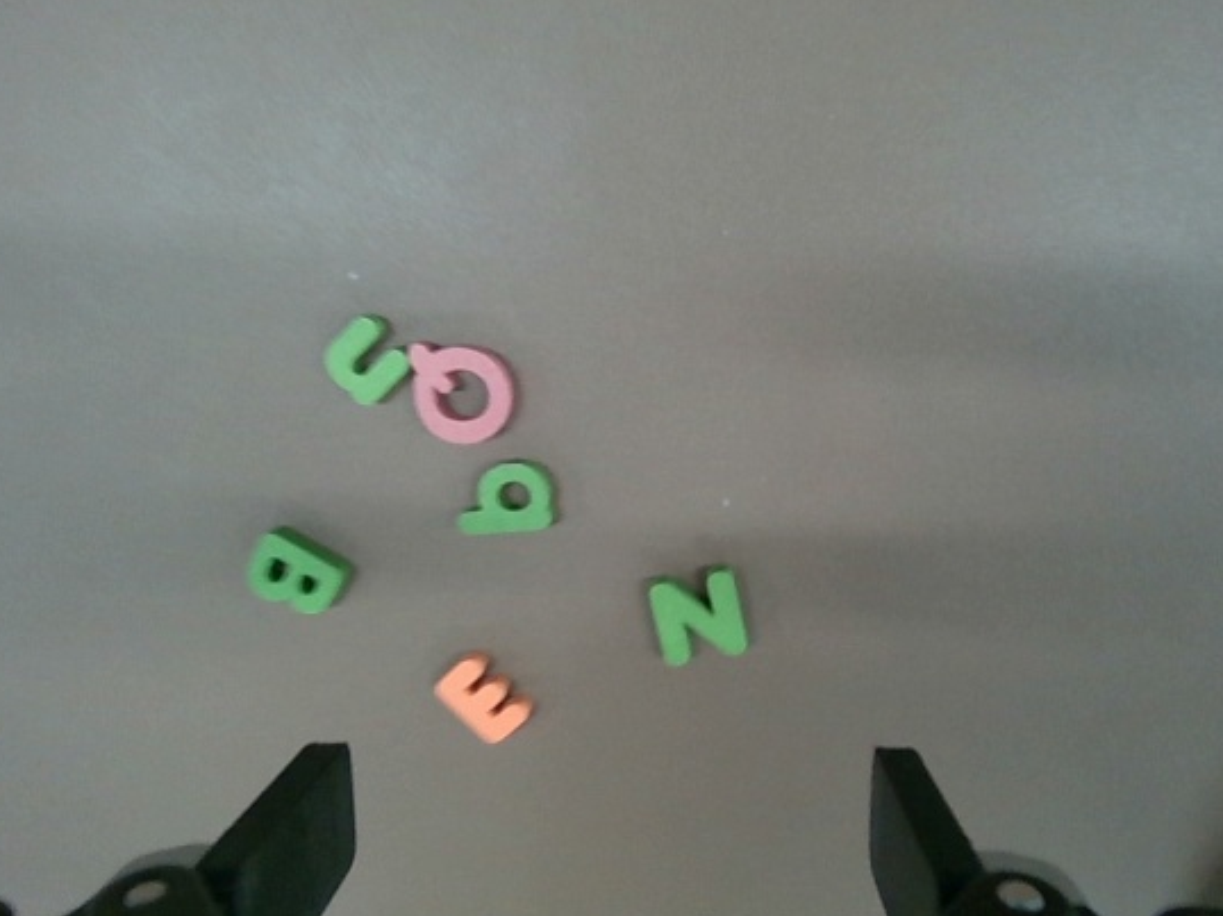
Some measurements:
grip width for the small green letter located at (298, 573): 1.3 inches
